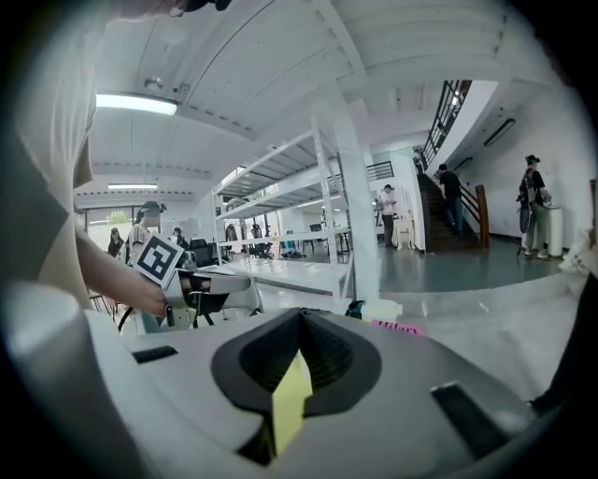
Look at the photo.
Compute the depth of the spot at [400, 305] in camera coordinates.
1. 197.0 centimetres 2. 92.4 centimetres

2. 92.4 centimetres

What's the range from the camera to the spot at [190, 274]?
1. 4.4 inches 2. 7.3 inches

2. 7.3 inches

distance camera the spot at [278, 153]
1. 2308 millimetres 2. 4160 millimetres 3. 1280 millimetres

3. 1280 millimetres

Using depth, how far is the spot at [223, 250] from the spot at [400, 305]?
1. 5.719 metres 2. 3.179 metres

1. 5.719 metres

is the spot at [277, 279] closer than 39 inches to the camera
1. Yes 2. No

2. No

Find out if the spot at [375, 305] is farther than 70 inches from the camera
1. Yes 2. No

2. No

